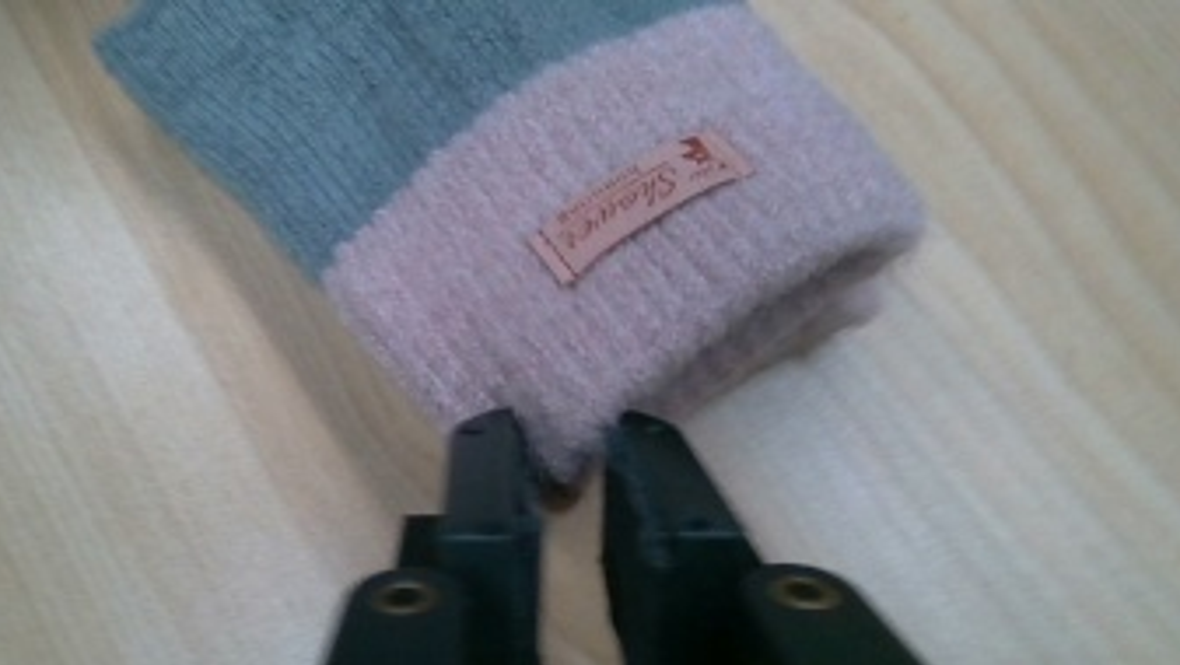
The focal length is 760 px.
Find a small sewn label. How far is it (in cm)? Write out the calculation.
Pixel: (695, 166)
Endpoints: (543, 258), (726, 147)
Size in pixels = √((726 - 543)² + (258 - 147)²) = 214 px
Actual size ≈ 3.1 cm
Depth = focal length · actual size / size in pixels = 760 · 3.1 / 214 = 11.0 cm
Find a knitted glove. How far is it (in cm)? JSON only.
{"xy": [407, 127], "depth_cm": 14.0}
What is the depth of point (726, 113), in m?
0.11
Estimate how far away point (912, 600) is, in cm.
13.7
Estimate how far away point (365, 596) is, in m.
0.07
